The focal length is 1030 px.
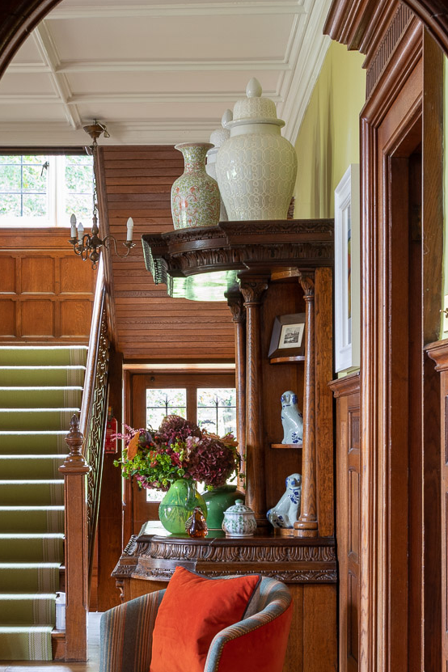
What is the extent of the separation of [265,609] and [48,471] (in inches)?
193

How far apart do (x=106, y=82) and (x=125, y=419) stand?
5.45 m

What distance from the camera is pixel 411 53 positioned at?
2.88 m

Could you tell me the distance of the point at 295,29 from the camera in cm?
453

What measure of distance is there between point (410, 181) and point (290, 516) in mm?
1674

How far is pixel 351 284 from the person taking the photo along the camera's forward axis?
13.0ft

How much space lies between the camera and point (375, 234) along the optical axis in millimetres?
3424

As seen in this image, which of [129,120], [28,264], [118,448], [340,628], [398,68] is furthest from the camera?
[28,264]

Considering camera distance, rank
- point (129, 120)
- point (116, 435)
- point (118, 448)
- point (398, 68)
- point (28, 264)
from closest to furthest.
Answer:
point (398, 68)
point (116, 435)
point (129, 120)
point (118, 448)
point (28, 264)

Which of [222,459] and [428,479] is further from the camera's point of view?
[222,459]

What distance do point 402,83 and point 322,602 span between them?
2053 mm

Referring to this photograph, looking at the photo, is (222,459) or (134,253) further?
(134,253)

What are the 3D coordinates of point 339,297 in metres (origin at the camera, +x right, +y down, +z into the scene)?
(0.46, -0.15, 4.18)

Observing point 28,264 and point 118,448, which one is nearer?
point 118,448

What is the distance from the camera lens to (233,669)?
11.1 ft

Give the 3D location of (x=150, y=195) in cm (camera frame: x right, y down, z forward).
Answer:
(-55, -104, 779)

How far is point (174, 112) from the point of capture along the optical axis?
19.1ft

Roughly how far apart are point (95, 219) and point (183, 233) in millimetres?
3850

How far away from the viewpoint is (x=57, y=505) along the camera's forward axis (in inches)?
304

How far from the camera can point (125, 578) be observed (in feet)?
14.1

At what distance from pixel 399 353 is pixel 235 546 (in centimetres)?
128

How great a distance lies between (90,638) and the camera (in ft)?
22.5

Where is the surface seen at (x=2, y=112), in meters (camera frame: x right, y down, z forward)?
(-1.19, -1.20, 5.64)
